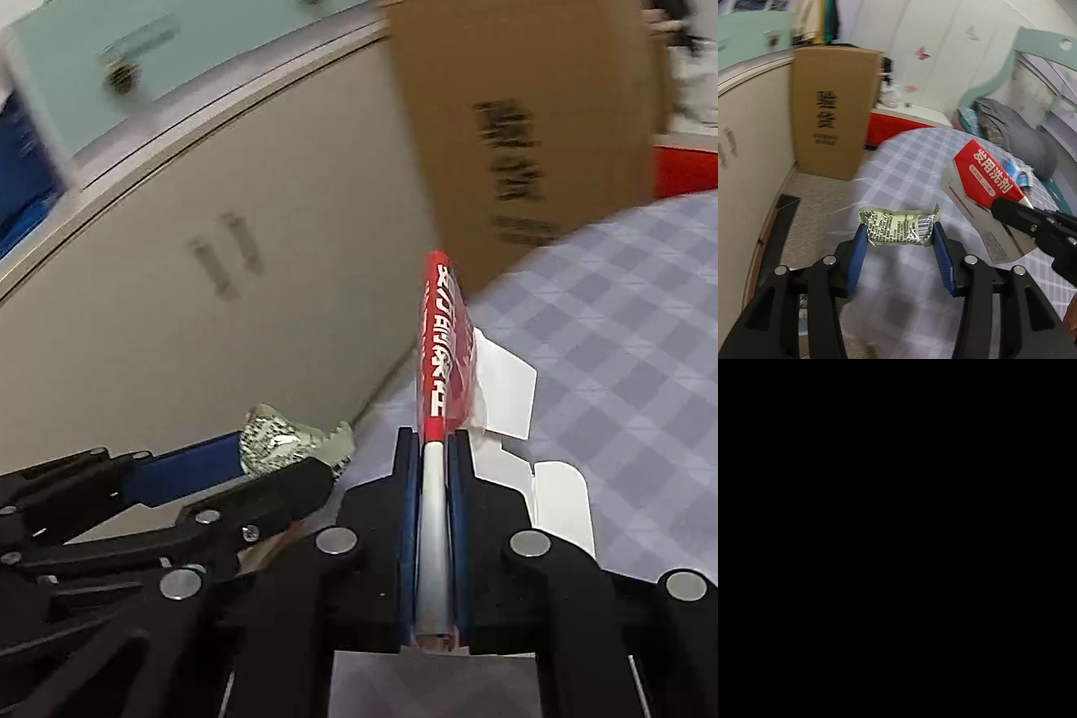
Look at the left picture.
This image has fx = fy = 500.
the surface at (159, 17) camera depth ... 617 millimeters.
the surface at (495, 318) or the flattened red-and-white carton at (444, 388) in front ... The flattened red-and-white carton at (444, 388).
3D distance between the surface at (159, 17) and the flattened red-and-white carton at (444, 388) ... 807 millimeters.
deeper of the surface at (641, 411) and the surface at (26, 494) ... The surface at (641, 411).
farther target (the surface at (94, 118), the surface at (336, 161)) ... The surface at (336, 161).
